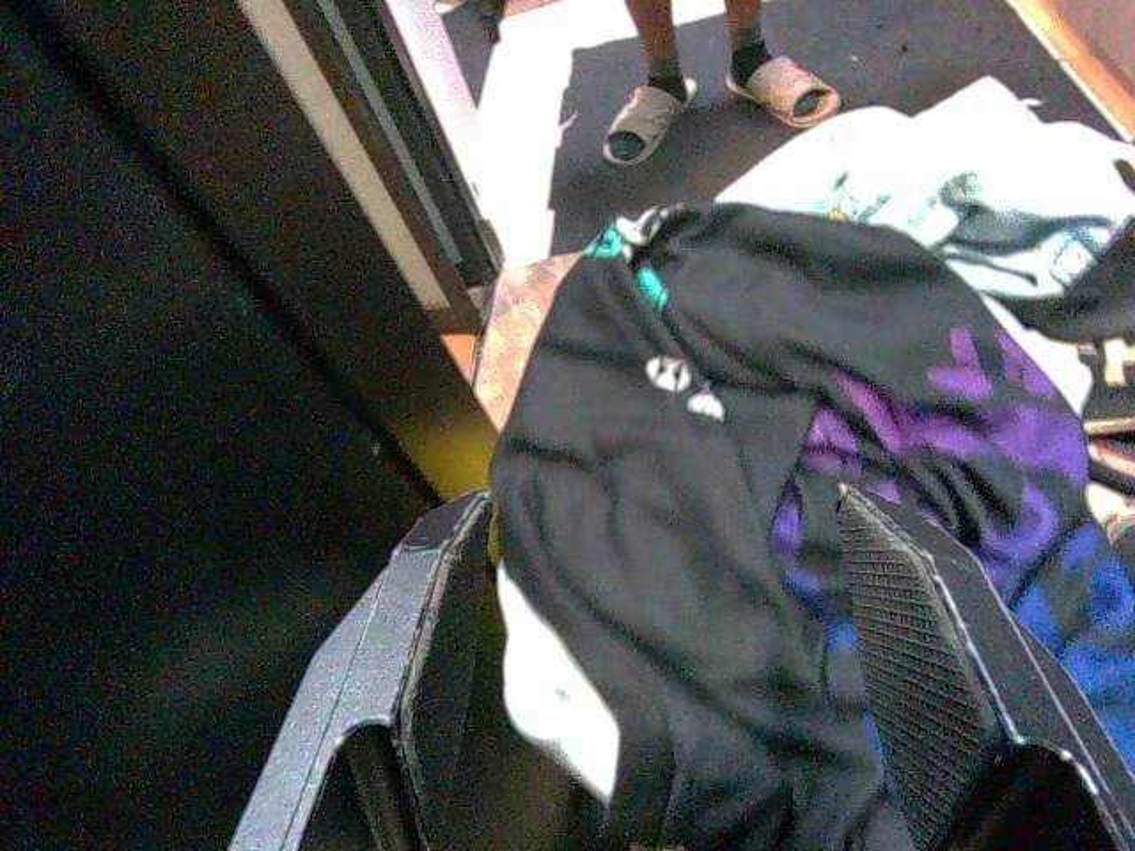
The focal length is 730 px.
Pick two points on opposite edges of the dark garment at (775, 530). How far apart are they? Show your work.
Physical span ≈ 18.0 cm
Edges: (550, 620), (1072, 413)
Span in pixels = √((1072 − 550)² + (620 − 413)²) = 562 px
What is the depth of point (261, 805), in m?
0.062
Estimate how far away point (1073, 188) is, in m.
0.254
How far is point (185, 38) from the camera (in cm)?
24.8
